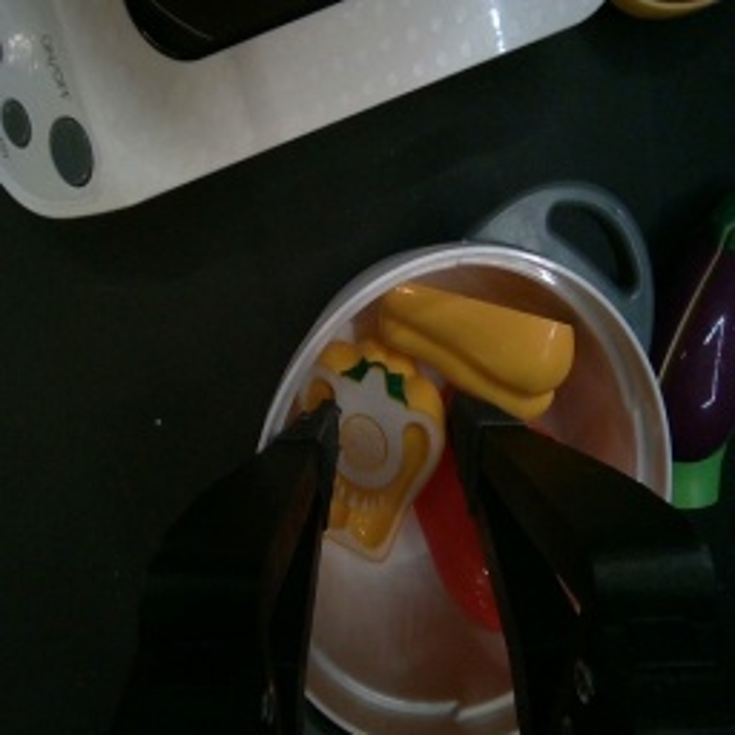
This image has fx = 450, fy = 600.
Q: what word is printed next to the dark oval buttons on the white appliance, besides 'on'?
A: off
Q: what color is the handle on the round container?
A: gray
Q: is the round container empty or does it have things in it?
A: it has things in it
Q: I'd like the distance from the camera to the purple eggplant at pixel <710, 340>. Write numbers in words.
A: Sixteen centimetres.
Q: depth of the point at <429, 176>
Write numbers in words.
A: Sixteen centimetres.
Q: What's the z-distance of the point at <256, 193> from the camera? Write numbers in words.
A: Fifteen centimetres.
